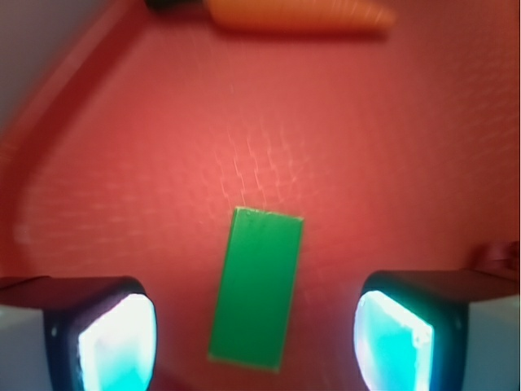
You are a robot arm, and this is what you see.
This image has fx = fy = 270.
how long the green block is, in cm?
Answer:
6.4
Estimate how far from the lens the green block is. Answer in cm.
Answer:
11.2
So how far away from us is the toy carrot in this picture, in cm?
Answer:
13.2
How wide is the green block, so I know how far to open the claw, in cm?
Answer:
3.1
